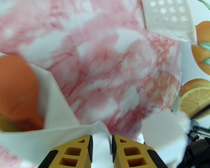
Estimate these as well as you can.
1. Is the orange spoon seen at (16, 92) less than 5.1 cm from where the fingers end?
No.
